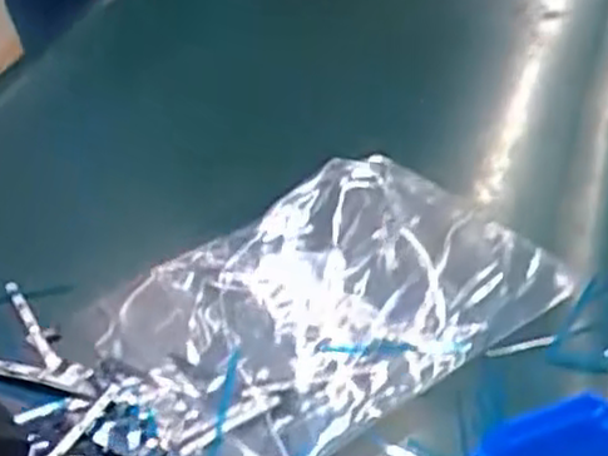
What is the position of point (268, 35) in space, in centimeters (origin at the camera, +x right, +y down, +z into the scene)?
(-3.8, -20.8, 99.9)

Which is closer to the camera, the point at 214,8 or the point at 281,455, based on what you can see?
the point at 281,455

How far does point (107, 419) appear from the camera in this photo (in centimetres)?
33.4

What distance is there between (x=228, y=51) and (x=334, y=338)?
0.703 m

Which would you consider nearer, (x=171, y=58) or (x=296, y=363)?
(x=296, y=363)

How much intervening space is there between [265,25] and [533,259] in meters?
0.649

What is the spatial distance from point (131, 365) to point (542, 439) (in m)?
0.168

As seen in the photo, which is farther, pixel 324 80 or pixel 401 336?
pixel 324 80

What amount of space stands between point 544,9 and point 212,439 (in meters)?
0.454

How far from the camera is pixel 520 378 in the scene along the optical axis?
368mm

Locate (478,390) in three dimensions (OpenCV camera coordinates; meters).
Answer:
(0.070, 0.065, 0.350)

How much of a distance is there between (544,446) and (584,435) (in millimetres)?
15

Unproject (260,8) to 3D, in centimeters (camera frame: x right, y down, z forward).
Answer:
(-4.6, -23.1, 97.1)

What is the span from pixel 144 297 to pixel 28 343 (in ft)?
0.172

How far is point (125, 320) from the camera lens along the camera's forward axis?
0.378 m

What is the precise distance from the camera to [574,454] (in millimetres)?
267

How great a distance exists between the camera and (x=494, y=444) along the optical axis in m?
0.287

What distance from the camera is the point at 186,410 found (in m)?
0.339

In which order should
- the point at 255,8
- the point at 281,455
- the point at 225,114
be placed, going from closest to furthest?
the point at 281,455, the point at 255,8, the point at 225,114

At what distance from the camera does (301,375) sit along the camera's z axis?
35.8cm

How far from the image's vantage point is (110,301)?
0.387m

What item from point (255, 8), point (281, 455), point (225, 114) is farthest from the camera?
point (225, 114)

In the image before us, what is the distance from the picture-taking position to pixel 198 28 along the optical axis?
40.31 inches
